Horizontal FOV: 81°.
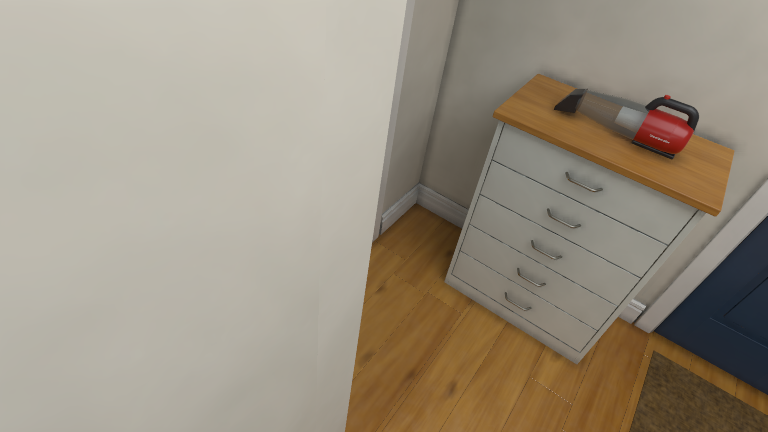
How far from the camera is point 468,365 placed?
1.73 metres

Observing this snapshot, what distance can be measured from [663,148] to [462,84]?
2.688ft

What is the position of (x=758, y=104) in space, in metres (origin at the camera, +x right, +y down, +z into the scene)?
(1.096, -0.326, 1.314)

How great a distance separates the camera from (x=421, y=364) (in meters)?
1.71

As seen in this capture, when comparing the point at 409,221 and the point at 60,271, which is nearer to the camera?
the point at 60,271

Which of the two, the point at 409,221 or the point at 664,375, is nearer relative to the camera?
the point at 664,375

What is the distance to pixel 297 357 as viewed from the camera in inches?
21.87

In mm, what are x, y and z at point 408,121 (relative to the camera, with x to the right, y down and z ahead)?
(100, -387, 1837)

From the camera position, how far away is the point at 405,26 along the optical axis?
56.21 inches

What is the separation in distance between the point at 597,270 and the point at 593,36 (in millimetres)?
773

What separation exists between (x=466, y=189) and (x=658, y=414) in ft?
3.82

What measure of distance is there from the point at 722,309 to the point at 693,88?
88.0cm

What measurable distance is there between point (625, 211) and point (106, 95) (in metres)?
1.41

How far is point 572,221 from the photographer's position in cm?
145.8

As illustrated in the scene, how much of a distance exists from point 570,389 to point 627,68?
1167mm

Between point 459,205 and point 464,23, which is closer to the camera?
point 464,23

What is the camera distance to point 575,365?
1.78 meters

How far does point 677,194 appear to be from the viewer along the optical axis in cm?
120.2

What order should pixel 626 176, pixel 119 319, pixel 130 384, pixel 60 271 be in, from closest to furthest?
pixel 60 271, pixel 119 319, pixel 130 384, pixel 626 176

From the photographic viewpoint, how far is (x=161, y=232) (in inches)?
10.73

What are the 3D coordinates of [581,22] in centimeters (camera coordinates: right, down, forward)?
(64.9, -63.6, 147.7)

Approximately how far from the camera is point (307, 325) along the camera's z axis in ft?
1.75

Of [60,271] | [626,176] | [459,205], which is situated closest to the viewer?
[60,271]
